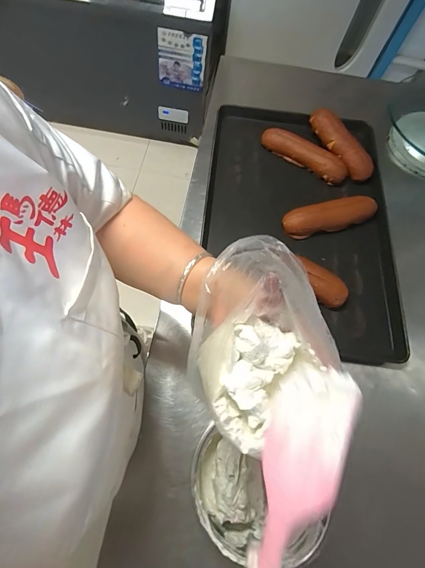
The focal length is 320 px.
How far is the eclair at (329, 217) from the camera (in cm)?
68.8
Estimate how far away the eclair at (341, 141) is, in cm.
76.1
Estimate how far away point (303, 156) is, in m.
0.746
